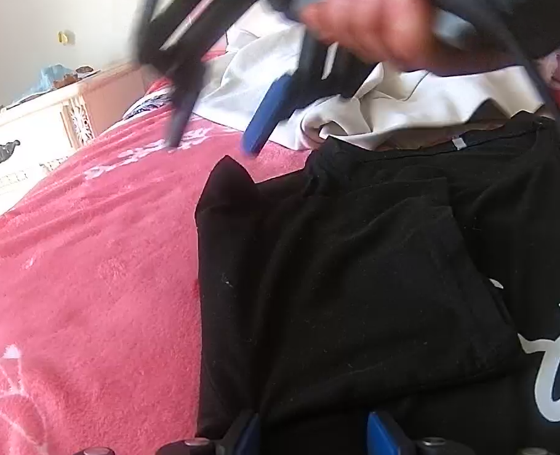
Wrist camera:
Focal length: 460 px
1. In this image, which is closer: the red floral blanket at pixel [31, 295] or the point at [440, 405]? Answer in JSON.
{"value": "point at [440, 405]"}
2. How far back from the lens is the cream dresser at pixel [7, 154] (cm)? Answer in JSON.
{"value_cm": 102}
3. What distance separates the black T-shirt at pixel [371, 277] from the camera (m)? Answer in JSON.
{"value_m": 0.21}
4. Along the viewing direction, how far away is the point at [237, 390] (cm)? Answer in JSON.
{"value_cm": 16}
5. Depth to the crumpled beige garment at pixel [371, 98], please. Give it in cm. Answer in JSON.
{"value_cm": 42}
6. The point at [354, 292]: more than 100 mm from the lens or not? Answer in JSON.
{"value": true}
